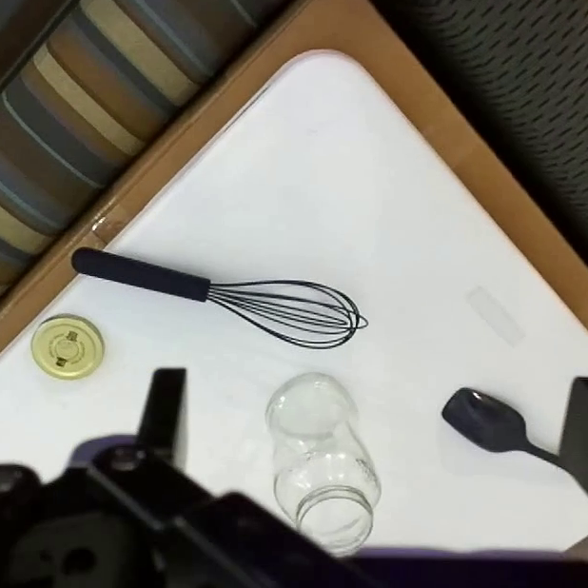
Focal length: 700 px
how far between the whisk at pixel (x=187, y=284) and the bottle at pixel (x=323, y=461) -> around 7.6 inches
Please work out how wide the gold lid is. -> around 2.7 inches
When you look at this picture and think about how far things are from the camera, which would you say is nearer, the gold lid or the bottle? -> the bottle
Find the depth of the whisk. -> around 24.3 inches
